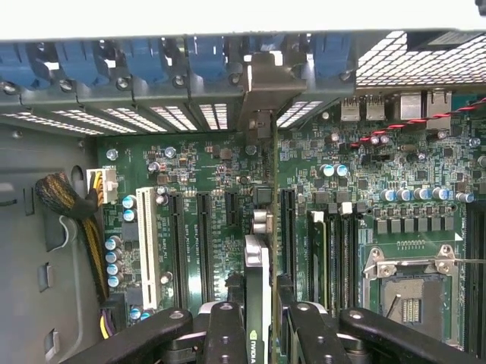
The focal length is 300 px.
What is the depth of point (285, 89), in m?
0.112
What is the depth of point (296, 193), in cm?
22.4
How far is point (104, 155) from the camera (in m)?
0.219
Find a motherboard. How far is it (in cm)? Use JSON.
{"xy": [370, 204], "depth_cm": 22.7}
